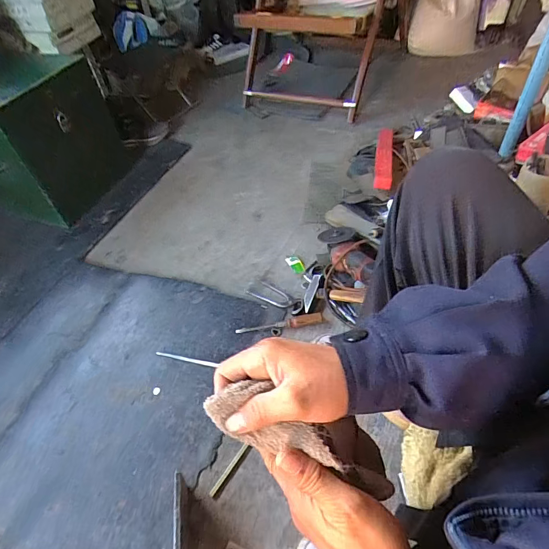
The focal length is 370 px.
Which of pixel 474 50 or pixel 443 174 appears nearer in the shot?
pixel 443 174

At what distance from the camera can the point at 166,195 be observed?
1199 millimetres

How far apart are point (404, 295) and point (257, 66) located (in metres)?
1.293

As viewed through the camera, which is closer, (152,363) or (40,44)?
(152,363)

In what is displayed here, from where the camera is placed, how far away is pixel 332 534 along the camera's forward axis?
26.6 cm

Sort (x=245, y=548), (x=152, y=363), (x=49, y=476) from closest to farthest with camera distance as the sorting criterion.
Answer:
(x=245, y=548)
(x=49, y=476)
(x=152, y=363)

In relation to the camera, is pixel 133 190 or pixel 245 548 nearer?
pixel 245 548

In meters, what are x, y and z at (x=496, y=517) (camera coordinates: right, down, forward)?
(0.154, 0.169, 0.255)

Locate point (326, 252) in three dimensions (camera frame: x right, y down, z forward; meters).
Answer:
(0.145, -0.060, 1.020)

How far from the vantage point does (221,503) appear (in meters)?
0.646

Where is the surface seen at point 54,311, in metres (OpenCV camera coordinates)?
(-0.562, 0.094, 0.936)

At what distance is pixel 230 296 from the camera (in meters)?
0.953

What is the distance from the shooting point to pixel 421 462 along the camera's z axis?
1.446 ft

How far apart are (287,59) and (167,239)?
795 millimetres

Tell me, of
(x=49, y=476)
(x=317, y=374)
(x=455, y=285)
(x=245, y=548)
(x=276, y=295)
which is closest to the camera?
(x=317, y=374)

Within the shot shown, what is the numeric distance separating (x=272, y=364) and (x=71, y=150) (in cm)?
101.6

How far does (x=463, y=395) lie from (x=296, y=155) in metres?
1.144

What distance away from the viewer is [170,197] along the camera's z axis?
3.914 feet

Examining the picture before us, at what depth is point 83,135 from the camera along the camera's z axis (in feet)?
3.378

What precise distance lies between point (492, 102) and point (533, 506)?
38.53 inches

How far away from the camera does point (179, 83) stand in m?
1.423

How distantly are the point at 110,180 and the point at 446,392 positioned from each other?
1151 millimetres

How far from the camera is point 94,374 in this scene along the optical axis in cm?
81.4
